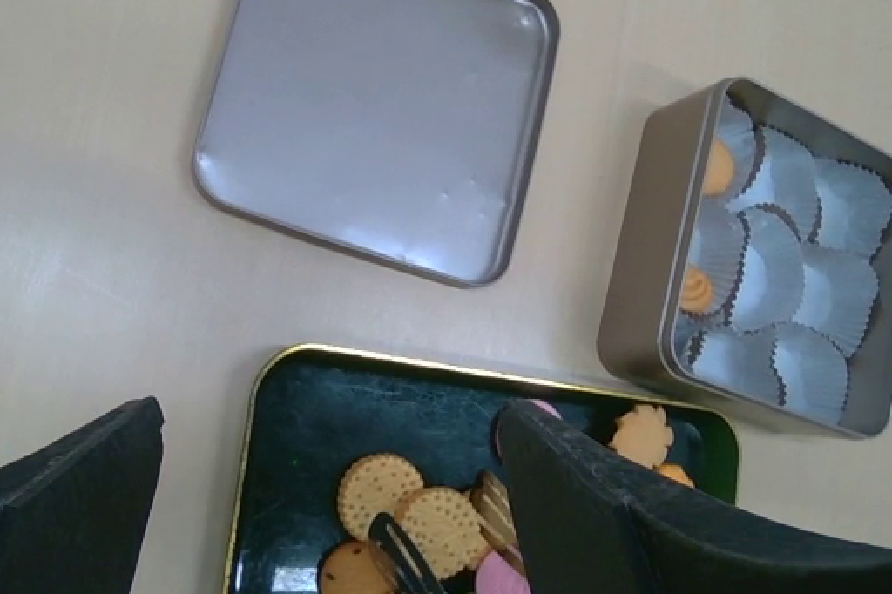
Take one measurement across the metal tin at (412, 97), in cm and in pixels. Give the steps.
True span ≈ 18.5 cm
Endpoints: (229, 43), (537, 134)
Apparent span = sqrt((537 - 229)^2 + (134 - 43)^2) = 321 px
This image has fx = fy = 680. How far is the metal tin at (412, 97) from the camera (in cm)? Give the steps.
Distance = focal length * true span / apparent span = 680 * 18.5 / 321 = 39.2 cm
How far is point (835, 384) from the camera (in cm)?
44.8
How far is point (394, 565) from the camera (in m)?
0.354
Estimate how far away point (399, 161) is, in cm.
38.0
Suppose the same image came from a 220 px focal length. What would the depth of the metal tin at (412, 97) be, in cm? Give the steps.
Distance = focal length * true span / apparent span = 220 * 18.5 / 321 = 12.7 cm
